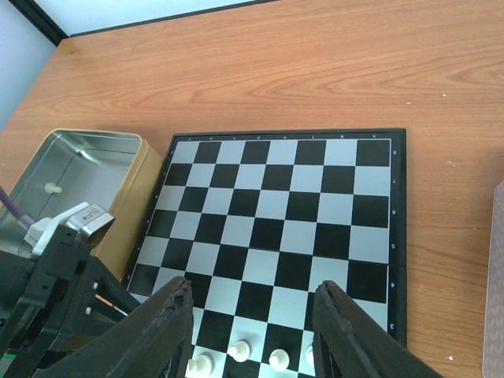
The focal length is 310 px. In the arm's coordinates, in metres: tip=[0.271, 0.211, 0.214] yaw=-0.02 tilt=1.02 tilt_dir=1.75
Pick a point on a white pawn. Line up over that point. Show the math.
White pawn: at (239, 350)
Going straight down, the gripper lands at: (330, 334)
Error right in the image: about -0.074 m
Error up in the image: about -0.012 m
Image right, in the arm's axes = (cos(yaw), sin(yaw)) = (cos(-0.02), sin(-0.02)) = (1.000, -0.020)
Image up, in the arm's axes = (-sin(yaw), cos(yaw)) = (0.020, 1.000)
Move = error right * image right + error up * image up = -0.074 * (1.000, -0.020) + (-0.012) * (0.020, 1.000) = (-0.074, -0.011) m
Target = tip + move = (0.271, 0.211) + (-0.074, -0.011) = (0.197, 0.200) m
Distance to move = sqrt((-0.074)^2 + (-0.011)^2) = 0.075 m
Lined up to begin with (within 0.02 m)? 0.075 >= 0.02, so no
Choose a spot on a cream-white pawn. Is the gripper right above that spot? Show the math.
Cream-white pawn: at (200, 366)
Going straight down, the gripper lands at: (330, 334)
Error right in the image: about -0.113 m
Error up in the image: about -0.024 m
Image right, in the arm's axes = (cos(yaw), sin(yaw)) = (cos(-0.02), sin(-0.02)) = (1.000, -0.020)
Image up, in the arm's axes = (-sin(yaw), cos(yaw)) = (0.020, 1.000)
Move = error right * image right + error up * image up = -0.113 * (1.000, -0.020) + (-0.024) * (0.020, 1.000) = (-0.113, -0.022) m
Target = tip + move = (0.271, 0.211) + (-0.113, -0.022) = (0.158, 0.189) m
Distance to move = sqrt((-0.113)^2 + (-0.022)^2) = 0.115 m
Lined up (within 0.02 m)? 0.115 >= 0.02, so no
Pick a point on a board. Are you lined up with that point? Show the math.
Board: at (260, 216)
Going straight down, the gripper lands at: (330, 334)
Error right in the image: about -0.056 m
Error up in the image: about 0.111 m
Image right, in the arm's axes = (cos(yaw), sin(yaw)) = (cos(-0.02), sin(-0.02)) = (1.000, -0.020)
Image up, in the arm's axes = (-sin(yaw), cos(yaw)) = (0.020, 1.000)
Move = error right * image right + error up * image up = -0.056 * (1.000, -0.020) + 0.111 * (0.020, 1.000) = (-0.054, 0.112) m
Target = tip + move = (0.271, 0.211) + (-0.054, 0.112) = (0.217, 0.323) m
Distance to move = sqrt((-0.054)^2 + 0.112^2) = 0.124 m
Lined up (within 0.02 m)? 0.124 >= 0.02, so no
